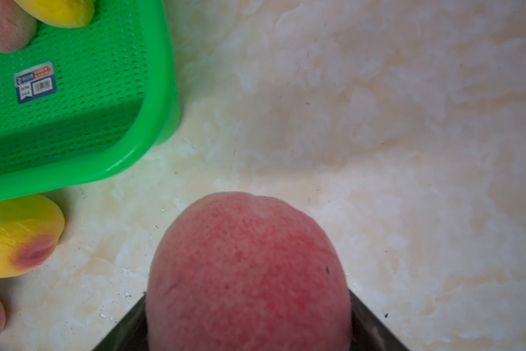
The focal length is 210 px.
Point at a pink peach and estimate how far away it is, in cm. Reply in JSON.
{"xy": [247, 275], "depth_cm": 6.1}
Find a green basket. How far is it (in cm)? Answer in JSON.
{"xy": [163, 79], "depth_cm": 13.4}
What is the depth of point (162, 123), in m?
0.138
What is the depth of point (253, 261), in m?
0.063
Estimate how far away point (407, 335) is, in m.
0.196
